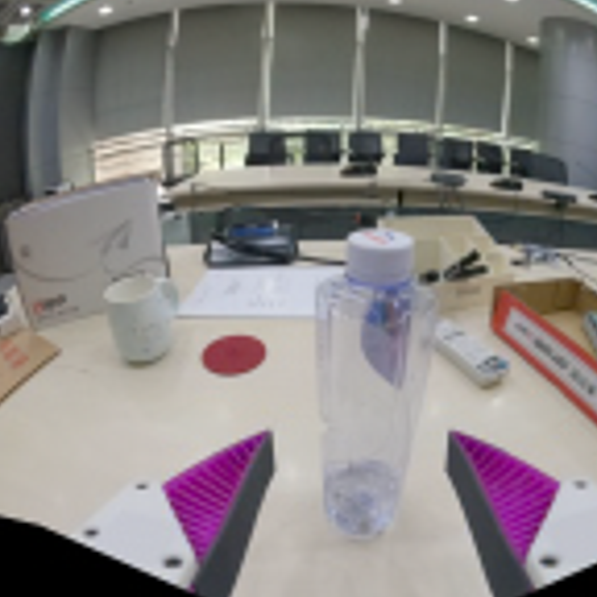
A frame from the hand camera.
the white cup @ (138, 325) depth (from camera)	44.0 centimetres.
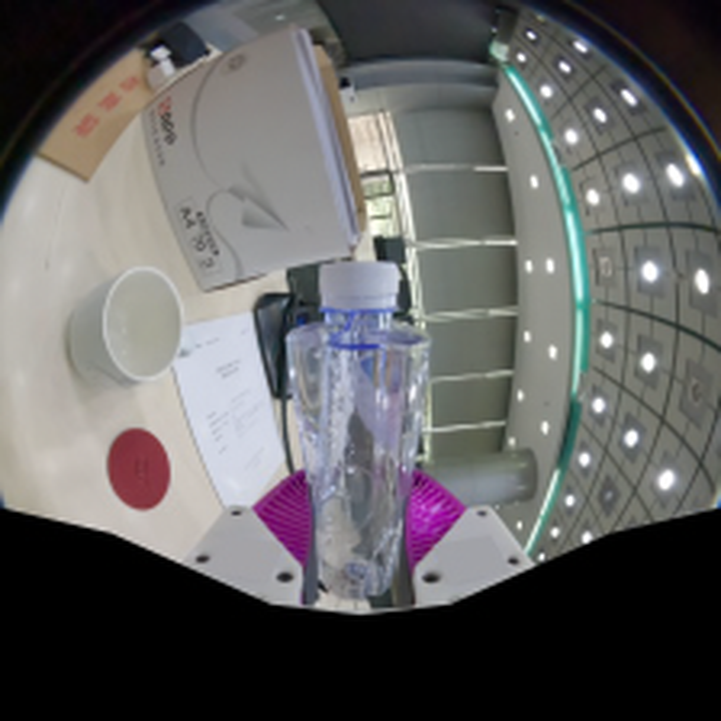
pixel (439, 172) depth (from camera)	396.1 centimetres.
